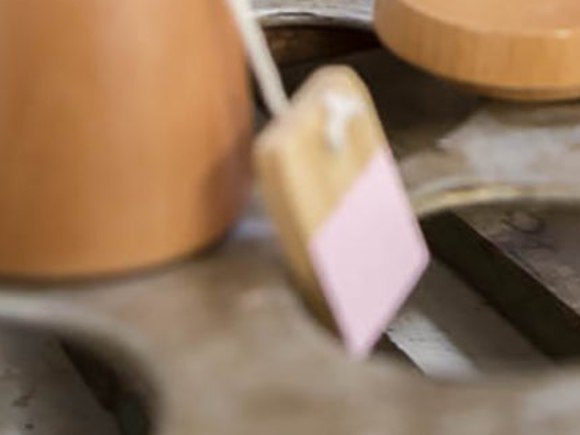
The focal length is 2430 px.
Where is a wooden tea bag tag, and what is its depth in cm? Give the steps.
Position in the image: (339, 208)
Edges: (312, 77), (372, 345)
Apparent size = √((372 − 312)² + (345 − 77)²) = 275 px
True size ≈ 4.6 cm
Depth = focal length × true size / apparent size = 2430 × 4.6 / 275 = 40.6 cm
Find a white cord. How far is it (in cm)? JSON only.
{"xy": [234, 7], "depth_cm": 41.4}
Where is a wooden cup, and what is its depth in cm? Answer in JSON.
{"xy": [58, 86], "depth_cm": 39.9}
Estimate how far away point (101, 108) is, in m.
0.401
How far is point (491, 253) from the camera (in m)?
0.554
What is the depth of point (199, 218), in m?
0.413
